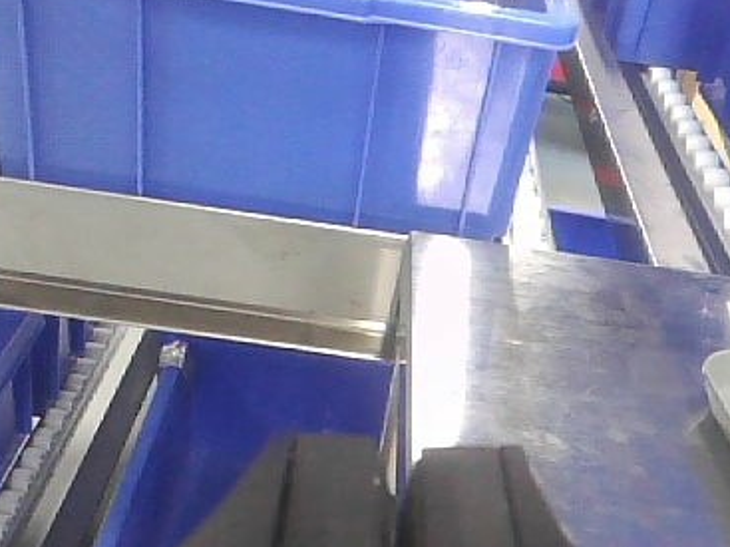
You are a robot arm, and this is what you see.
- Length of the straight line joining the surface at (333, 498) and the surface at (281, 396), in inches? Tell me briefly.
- Estimated: 43.4 inches.
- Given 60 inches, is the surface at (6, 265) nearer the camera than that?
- Yes
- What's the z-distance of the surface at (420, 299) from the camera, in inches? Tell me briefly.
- 20.2 inches, roughly.
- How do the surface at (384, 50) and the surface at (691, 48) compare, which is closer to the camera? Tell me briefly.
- It's the surface at (384, 50).
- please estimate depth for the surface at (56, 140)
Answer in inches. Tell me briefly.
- Roughly 23.5 inches from the viewpoint.
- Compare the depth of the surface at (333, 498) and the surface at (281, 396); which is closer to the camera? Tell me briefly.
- The surface at (333, 498) is closer to the camera.
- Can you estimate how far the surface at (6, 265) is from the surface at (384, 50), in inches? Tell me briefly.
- They're about 11.2 inches apart.
